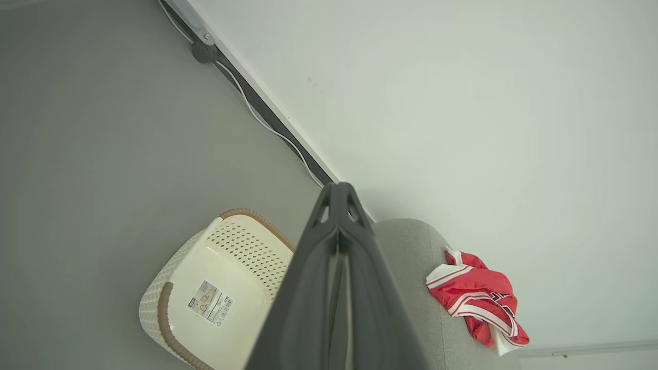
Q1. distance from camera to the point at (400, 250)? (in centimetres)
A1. Approximately 67.1 centimetres.

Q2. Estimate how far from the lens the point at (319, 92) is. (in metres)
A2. Approximately 0.682 metres.

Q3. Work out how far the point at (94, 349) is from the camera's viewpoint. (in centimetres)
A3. About 33.8 centimetres.

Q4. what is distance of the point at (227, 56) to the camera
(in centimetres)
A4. That's 64.2 centimetres.

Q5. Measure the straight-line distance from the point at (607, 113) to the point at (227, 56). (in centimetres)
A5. Best guess: 89.6 centimetres.

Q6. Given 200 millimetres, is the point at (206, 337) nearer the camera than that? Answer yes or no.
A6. no

